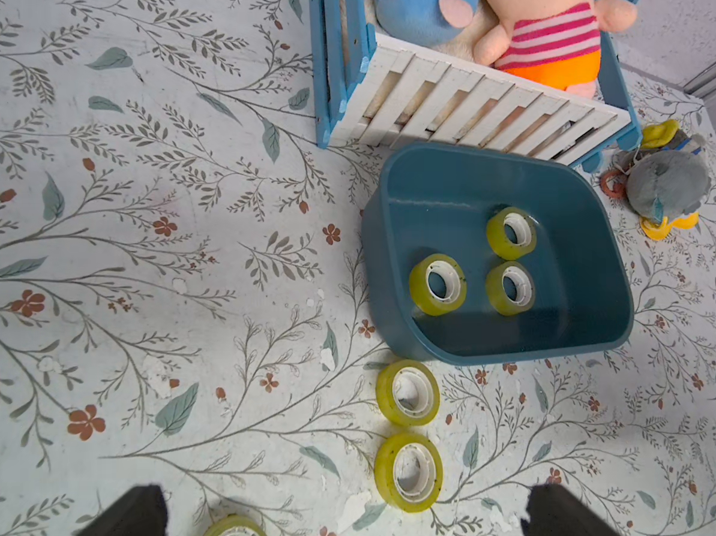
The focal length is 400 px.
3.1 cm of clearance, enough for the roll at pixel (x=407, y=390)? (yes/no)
no
